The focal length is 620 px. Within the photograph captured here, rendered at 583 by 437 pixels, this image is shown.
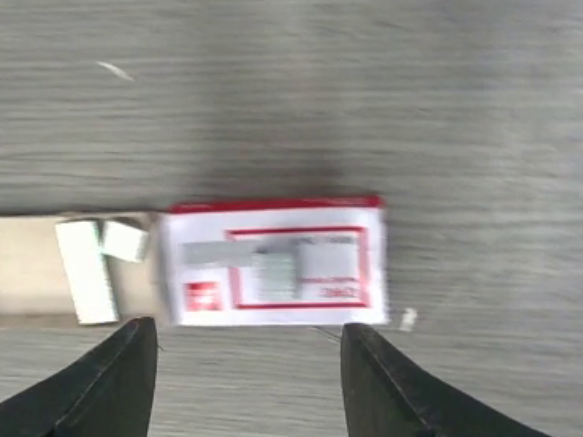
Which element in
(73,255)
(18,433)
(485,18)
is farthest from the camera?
(73,255)

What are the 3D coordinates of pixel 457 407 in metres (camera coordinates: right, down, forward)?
(0.024, 0.028, 0.092)

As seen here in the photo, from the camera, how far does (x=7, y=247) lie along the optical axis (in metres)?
0.21

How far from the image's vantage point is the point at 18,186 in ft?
0.69

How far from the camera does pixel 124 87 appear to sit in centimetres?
19.7

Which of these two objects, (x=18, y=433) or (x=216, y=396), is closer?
(x=18, y=433)

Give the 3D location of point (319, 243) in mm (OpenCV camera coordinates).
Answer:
(8, 8, 191)

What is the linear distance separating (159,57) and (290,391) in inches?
4.76

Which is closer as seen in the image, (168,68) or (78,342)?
(168,68)

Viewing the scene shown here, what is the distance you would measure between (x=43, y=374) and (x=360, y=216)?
134mm

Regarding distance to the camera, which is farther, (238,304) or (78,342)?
(78,342)

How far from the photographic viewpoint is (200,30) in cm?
19.1

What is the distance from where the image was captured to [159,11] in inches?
7.51

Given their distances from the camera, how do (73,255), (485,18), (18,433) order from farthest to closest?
(73,255) → (485,18) → (18,433)

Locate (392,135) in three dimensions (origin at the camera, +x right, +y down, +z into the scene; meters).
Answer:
(0.030, -0.025, 0.193)

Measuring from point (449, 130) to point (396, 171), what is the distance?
1.9 cm

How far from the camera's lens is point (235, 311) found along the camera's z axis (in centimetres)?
20.0

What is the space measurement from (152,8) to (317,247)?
0.09 meters

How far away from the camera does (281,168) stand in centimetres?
19.9

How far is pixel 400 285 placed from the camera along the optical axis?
20.5cm

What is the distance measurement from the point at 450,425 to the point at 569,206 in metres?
0.13

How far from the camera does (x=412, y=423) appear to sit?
85 mm
